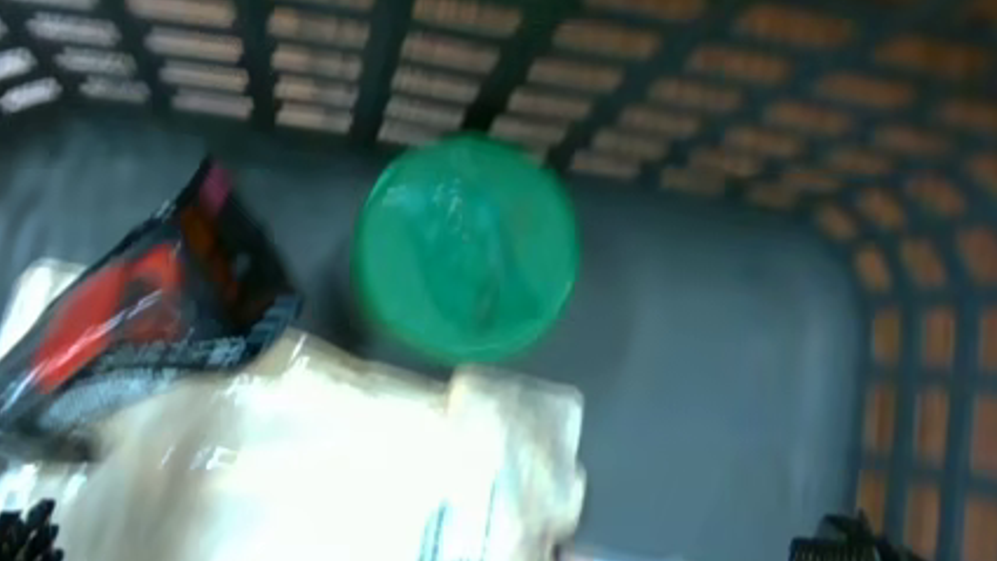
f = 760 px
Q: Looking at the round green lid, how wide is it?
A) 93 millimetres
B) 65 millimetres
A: B
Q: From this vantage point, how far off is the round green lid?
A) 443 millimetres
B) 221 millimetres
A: B
